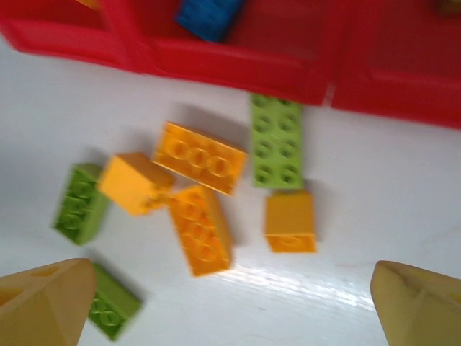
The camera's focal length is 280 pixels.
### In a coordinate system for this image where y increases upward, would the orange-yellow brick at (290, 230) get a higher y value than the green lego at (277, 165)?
no

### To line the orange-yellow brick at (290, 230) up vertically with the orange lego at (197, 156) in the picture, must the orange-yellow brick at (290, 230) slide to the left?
yes

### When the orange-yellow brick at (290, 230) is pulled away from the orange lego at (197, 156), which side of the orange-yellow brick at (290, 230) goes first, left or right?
right

